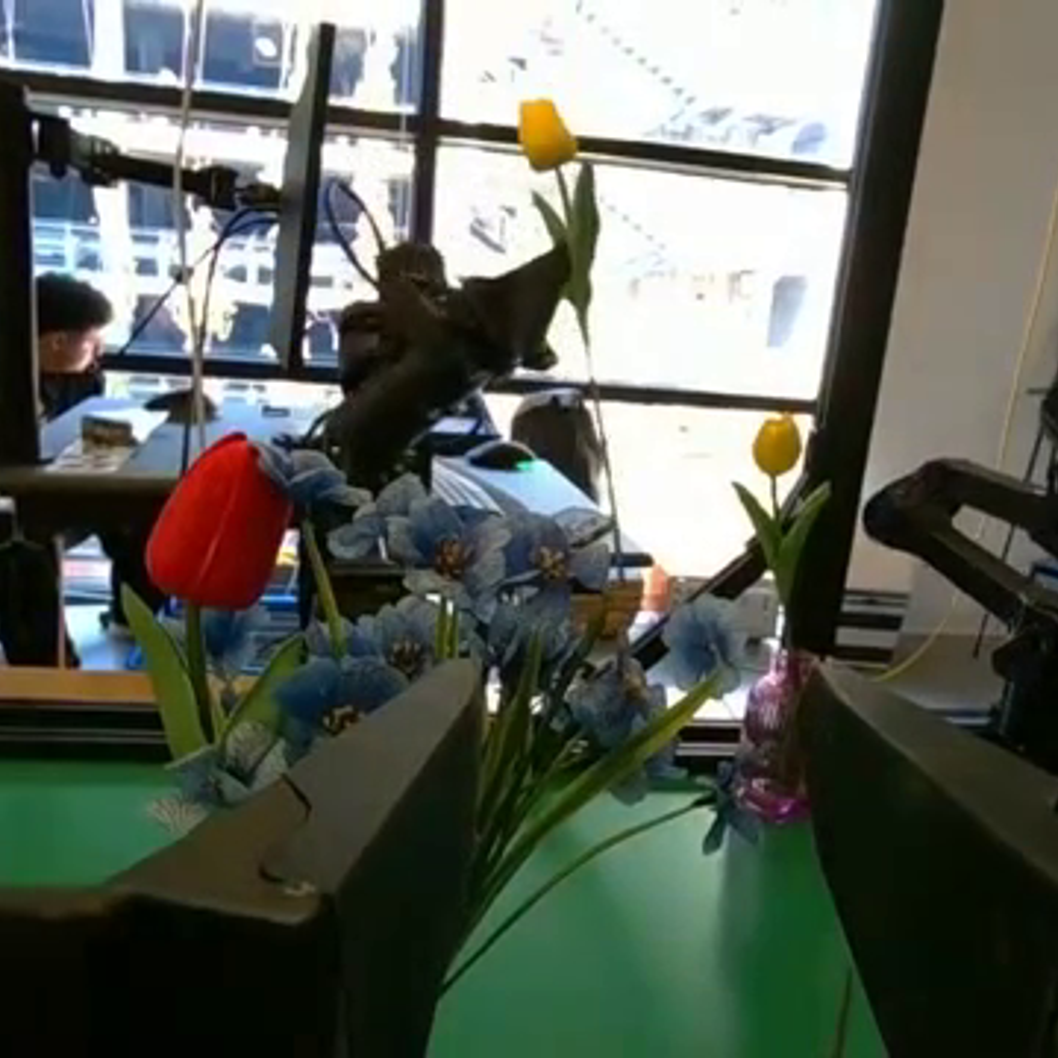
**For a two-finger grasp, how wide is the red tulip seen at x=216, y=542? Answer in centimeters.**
3.1 centimetres.

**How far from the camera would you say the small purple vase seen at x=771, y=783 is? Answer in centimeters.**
76.3 centimetres.

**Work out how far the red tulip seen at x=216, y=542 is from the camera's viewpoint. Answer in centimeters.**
24.5 centimetres.

